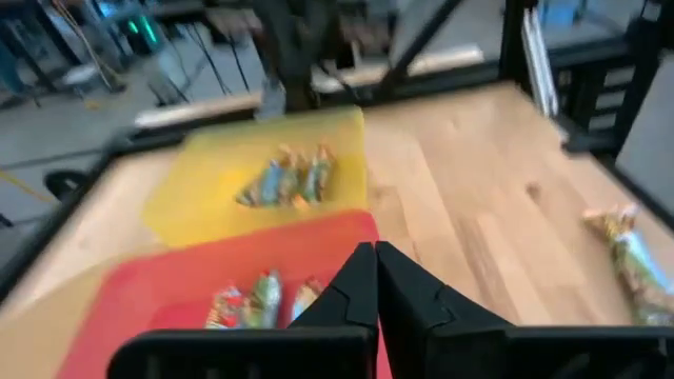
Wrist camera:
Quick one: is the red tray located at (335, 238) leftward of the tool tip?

yes

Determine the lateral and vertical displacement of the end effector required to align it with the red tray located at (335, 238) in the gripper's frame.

left by 1.5 cm, then down by 9.6 cm

